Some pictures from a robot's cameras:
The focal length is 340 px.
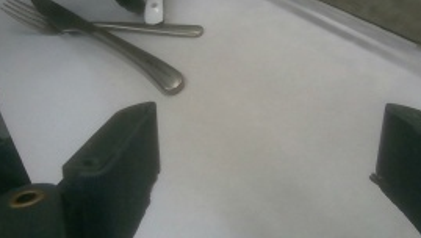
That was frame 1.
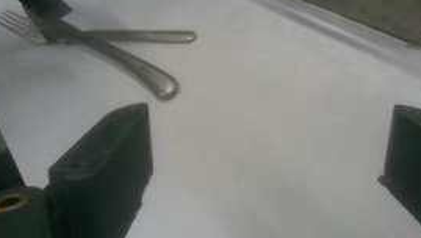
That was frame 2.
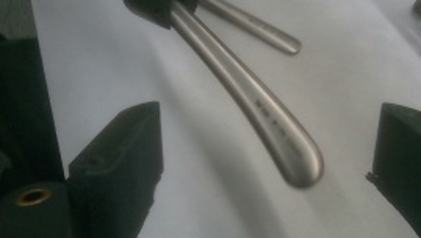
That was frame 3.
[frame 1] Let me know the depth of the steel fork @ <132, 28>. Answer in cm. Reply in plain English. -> About 30 cm from the camera.
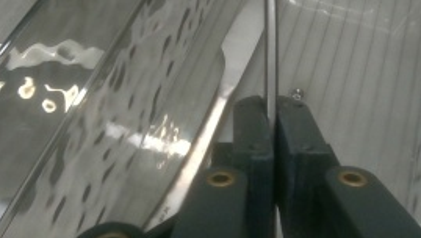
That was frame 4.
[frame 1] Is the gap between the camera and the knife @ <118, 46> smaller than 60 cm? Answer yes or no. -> yes
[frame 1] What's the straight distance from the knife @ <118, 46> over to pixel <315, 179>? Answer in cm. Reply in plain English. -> Just about 19 cm.
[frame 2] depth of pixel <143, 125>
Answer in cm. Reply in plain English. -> Roughly 9 cm.
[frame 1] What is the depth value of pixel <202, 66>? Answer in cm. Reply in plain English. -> Maybe 26 cm.
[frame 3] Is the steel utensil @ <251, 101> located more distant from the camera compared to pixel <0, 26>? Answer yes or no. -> no
